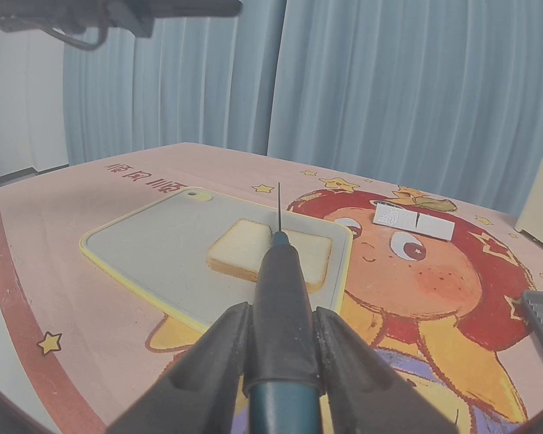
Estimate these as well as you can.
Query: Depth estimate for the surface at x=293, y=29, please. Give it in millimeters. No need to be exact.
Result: 815 millimeters
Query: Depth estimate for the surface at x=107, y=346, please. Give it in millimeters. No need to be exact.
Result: 117 millimeters
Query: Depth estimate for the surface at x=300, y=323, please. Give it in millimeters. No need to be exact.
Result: 79 millimeters
